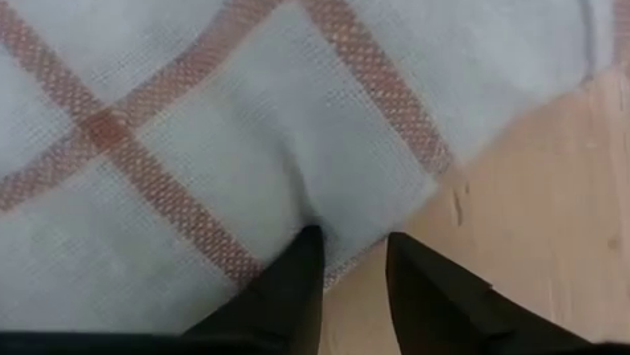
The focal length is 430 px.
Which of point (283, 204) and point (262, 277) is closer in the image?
point (262, 277)

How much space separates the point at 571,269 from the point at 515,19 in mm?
72

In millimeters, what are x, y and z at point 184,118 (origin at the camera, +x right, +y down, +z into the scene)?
(-34, -15, 109)

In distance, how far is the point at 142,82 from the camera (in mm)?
108

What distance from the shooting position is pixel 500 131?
0.405ft

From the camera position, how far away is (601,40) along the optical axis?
0.125 m

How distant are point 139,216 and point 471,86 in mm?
95

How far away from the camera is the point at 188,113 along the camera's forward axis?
10.9cm

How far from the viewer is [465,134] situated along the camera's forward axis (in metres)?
0.120

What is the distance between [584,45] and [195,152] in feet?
0.374

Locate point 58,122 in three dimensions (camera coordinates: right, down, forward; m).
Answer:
(-0.064, -0.014, 0.105)

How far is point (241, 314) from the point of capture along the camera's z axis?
6.5 centimetres

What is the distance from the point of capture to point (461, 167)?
0.124 metres

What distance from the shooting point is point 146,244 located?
4.27 inches

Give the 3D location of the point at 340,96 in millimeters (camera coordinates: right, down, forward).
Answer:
(7, -21, 113)

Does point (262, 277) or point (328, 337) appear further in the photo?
point (328, 337)

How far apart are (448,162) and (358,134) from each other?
2.7cm

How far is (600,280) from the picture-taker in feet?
0.405

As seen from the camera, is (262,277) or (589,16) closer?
(262,277)

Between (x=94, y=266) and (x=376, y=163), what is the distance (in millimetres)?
78

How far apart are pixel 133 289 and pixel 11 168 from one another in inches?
1.67
